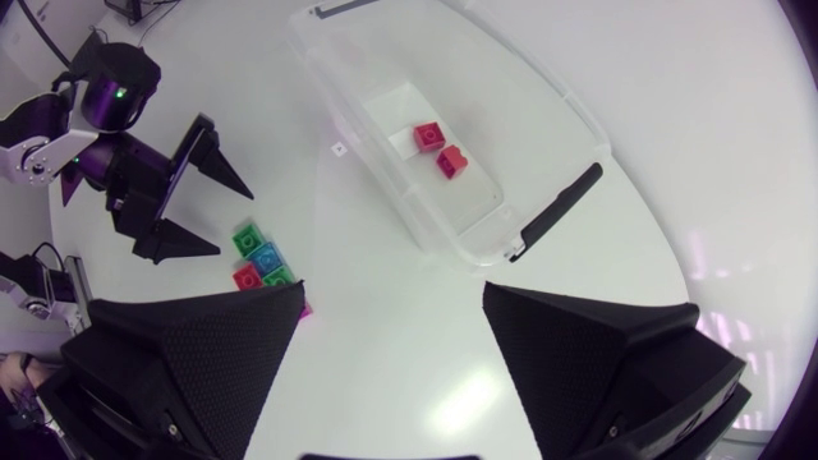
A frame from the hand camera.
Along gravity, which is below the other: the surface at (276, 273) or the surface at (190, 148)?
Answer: It's the surface at (276, 273).
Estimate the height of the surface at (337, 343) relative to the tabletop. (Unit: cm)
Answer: Its height is 0.0cm.
